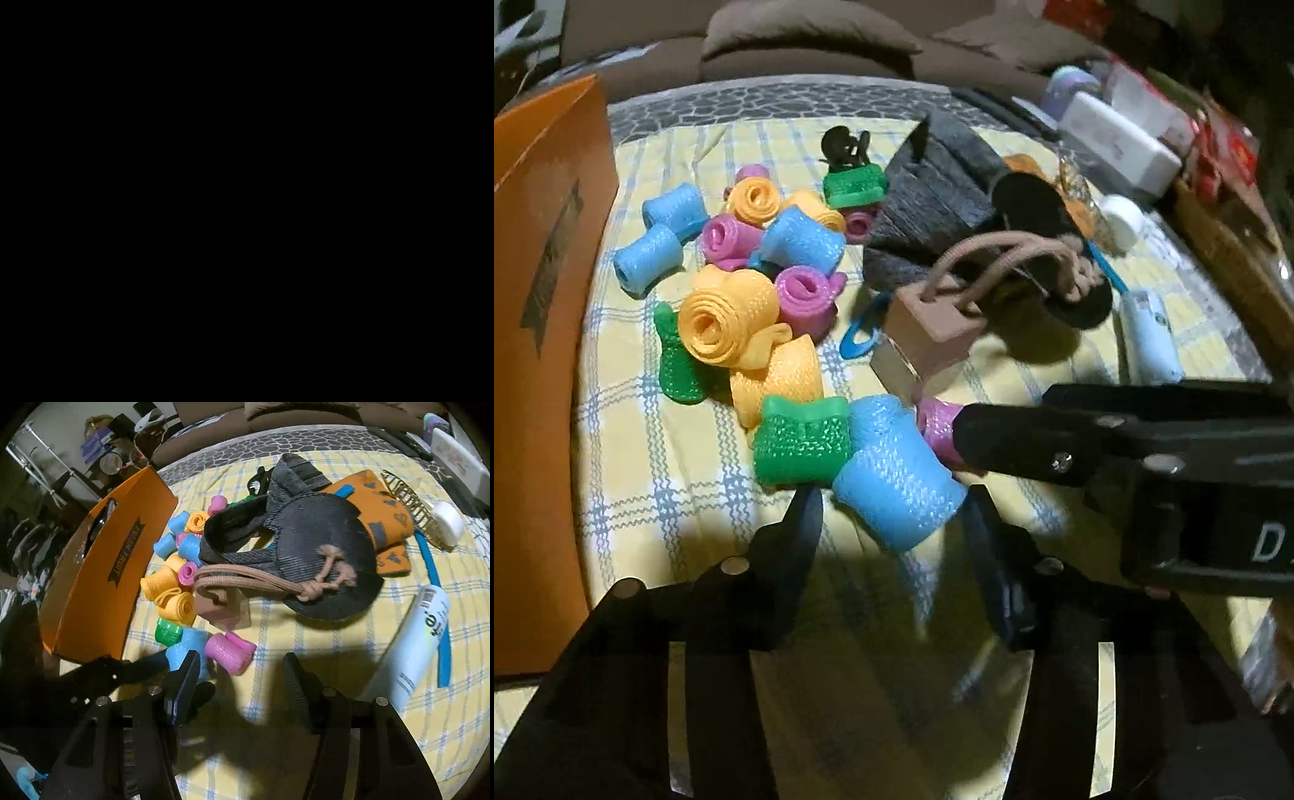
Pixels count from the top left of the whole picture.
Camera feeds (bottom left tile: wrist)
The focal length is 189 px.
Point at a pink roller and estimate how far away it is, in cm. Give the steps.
Location: (228, 647)
Edge pixels: (208, 640), (250, 663)
Size in the image = sqrt((250 - 208)^2 + (663 - 640)^2) = 48 px
Physical size: about 3.7 cm
Distance from the camera = focal length * physical size / size in the image = 189 * 3.7 / 48 = 14.6 cm
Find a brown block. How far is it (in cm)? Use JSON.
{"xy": [221, 610], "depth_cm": 12.1}
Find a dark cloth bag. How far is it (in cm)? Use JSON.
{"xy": [309, 546], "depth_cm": 10.3}
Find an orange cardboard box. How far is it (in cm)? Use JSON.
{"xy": [101, 574], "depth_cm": 16.2}
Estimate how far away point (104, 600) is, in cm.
16.9
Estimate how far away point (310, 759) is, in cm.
9.4
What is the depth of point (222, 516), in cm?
12.8
